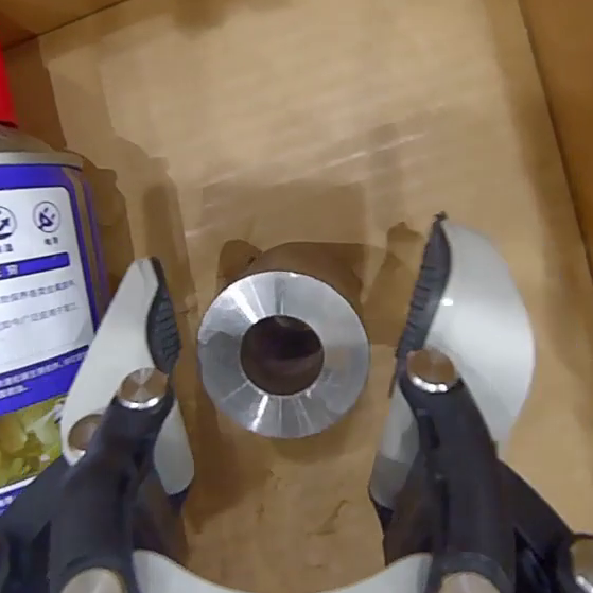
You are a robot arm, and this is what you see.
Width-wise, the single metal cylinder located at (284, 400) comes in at 3.7 centimetres.
